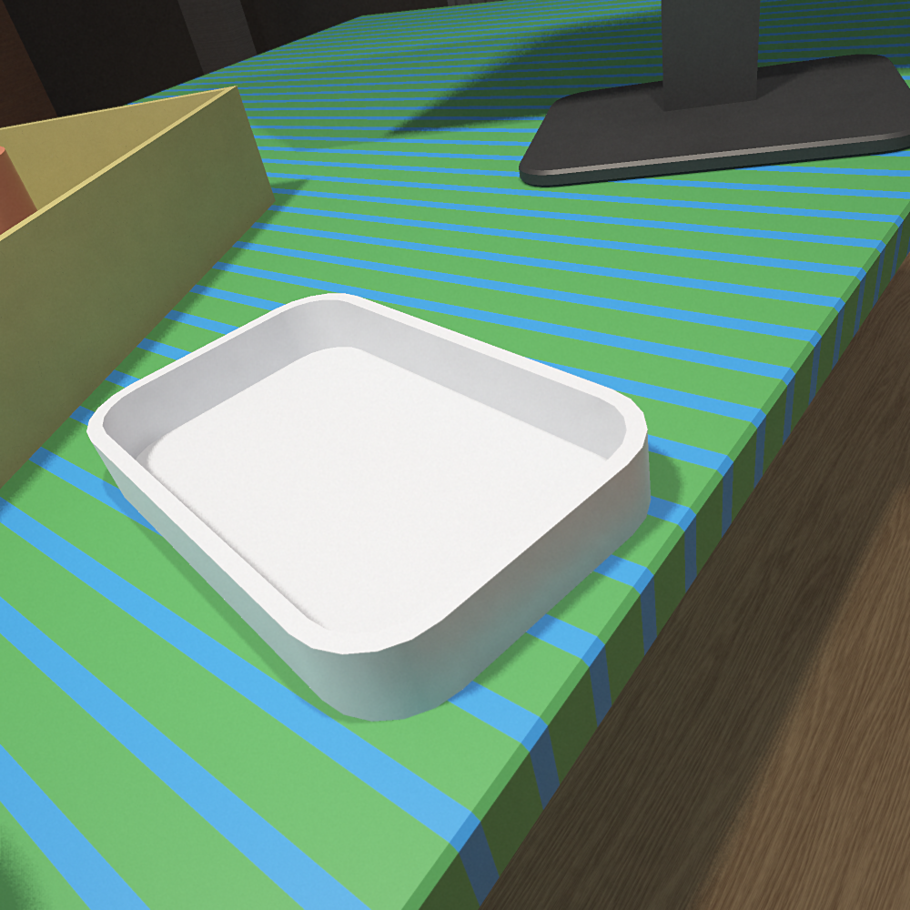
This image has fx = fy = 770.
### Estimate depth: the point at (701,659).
92.4 centimeters

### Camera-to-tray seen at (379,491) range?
25.1 centimeters

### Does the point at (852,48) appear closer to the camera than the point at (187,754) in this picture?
nope

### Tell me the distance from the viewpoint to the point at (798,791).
78.2 centimeters

